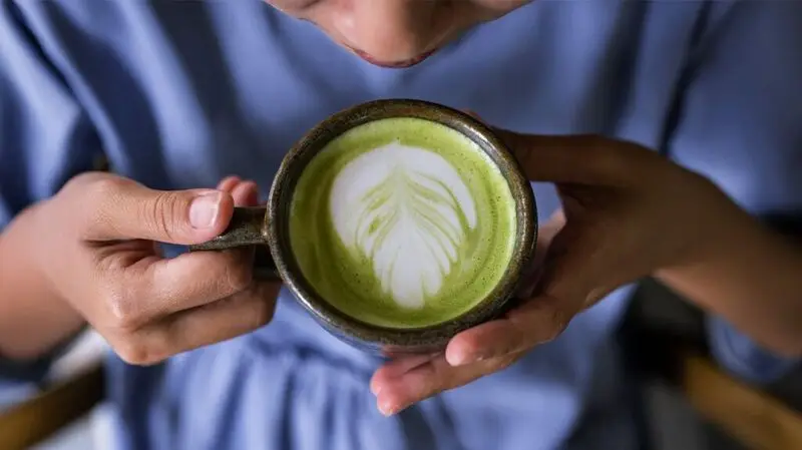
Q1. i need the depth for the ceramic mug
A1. approx. 42.4 centimeters

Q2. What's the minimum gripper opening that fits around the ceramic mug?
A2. approx. 12.3 centimeters

